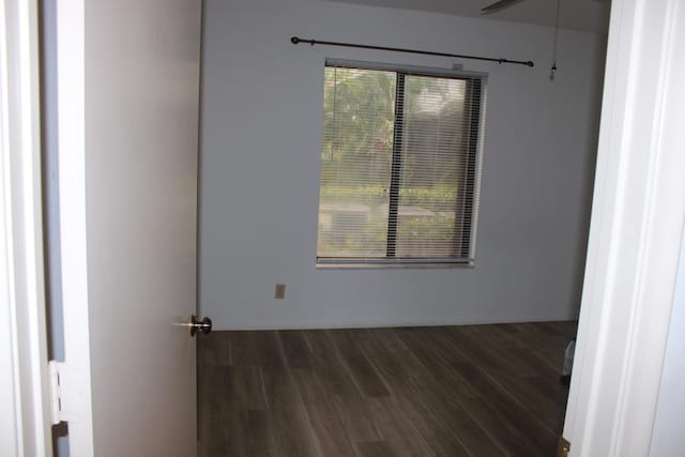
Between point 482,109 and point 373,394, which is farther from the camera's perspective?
point 482,109

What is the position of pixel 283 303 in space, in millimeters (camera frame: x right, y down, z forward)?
(-487, 614, 4109)

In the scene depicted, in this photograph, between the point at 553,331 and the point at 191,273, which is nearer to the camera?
the point at 191,273

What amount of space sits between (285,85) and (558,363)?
9.66 feet

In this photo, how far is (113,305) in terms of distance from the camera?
0.80m

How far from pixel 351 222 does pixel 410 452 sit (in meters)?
2.09

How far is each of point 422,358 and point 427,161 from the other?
165 cm

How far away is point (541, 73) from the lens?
14.3 ft

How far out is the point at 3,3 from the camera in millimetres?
579

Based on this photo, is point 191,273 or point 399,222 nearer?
point 191,273

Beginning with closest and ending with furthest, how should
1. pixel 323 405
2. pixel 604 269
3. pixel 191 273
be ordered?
pixel 604 269, pixel 191 273, pixel 323 405

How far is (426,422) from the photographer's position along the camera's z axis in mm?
2785

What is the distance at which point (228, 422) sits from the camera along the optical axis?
2.68m

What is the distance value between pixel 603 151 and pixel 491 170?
364 cm

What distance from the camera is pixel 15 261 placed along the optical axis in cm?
62

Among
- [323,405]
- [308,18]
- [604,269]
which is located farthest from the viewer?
[308,18]

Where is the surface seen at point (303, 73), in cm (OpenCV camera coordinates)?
(-30, -121, 391)

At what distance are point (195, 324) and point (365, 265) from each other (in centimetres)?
279

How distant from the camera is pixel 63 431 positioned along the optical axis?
2.42 feet

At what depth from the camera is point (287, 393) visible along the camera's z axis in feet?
9.96

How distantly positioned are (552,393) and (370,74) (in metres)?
2.71

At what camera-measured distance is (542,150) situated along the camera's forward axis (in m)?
4.47

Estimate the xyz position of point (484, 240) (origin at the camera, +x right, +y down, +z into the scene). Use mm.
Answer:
(1256, 104, 4438)
